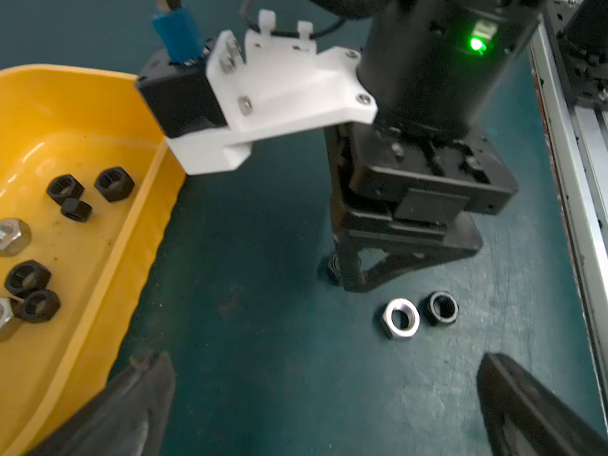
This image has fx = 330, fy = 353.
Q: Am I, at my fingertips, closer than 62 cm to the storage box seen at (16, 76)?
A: Yes
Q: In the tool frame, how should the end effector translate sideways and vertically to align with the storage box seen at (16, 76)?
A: 23.7 cm to the left; 4.6 cm up
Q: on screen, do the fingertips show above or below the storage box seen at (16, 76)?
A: Below
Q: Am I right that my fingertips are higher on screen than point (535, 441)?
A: Yes
